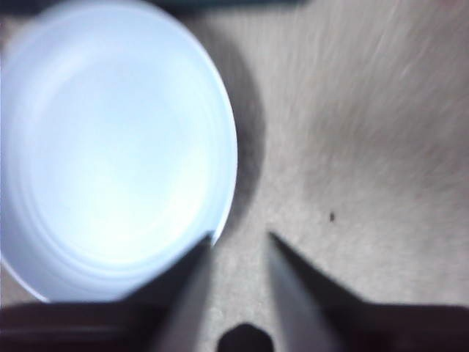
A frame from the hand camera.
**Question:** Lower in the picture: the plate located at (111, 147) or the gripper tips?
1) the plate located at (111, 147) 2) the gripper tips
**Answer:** 2

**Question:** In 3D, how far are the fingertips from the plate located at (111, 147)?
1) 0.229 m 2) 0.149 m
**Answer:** 2

